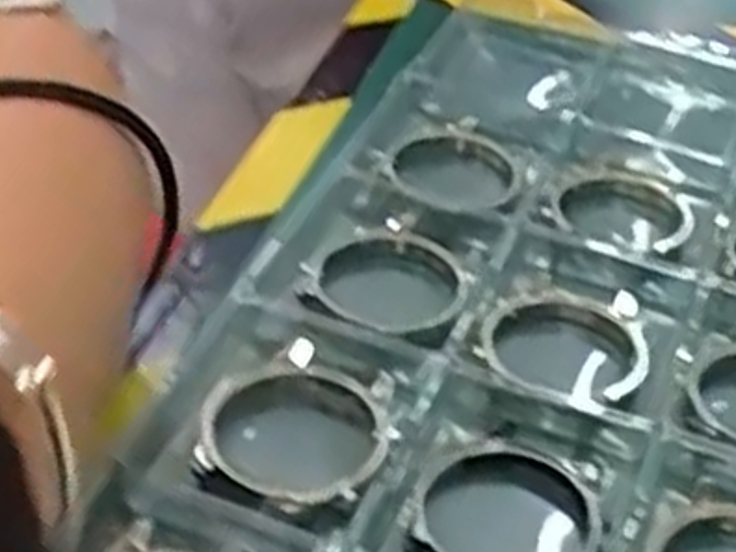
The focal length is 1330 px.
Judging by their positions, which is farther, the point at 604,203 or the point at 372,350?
the point at 604,203

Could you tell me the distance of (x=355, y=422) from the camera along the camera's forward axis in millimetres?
354

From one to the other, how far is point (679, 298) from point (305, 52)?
1.670 ft

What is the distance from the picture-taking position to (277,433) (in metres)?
0.346

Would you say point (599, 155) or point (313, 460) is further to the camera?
point (599, 155)

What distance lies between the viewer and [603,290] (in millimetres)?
405

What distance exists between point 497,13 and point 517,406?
23.6 centimetres

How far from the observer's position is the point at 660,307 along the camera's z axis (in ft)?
1.308

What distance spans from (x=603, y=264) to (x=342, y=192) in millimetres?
85

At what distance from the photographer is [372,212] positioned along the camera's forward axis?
42.0 centimetres

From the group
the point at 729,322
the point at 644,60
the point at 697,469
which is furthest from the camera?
the point at 644,60

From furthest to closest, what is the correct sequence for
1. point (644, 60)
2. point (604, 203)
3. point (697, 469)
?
point (644, 60)
point (604, 203)
point (697, 469)

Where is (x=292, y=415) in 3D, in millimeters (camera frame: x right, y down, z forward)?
(-20, 37, 353)

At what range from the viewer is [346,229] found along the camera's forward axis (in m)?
0.416

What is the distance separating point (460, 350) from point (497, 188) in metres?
0.099

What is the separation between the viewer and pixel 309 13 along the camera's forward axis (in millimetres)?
865

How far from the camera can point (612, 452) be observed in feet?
1.142

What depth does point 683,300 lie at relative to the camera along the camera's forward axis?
39.8 cm

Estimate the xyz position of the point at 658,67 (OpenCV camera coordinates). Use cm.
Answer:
(11.4, -8.1, 51.3)

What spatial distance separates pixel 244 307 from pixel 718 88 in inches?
9.15

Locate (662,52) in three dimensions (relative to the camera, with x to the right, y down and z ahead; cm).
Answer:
(11.4, -8.7, 50.9)

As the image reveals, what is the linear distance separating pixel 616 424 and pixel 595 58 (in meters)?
0.212

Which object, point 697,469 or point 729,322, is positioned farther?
point 729,322
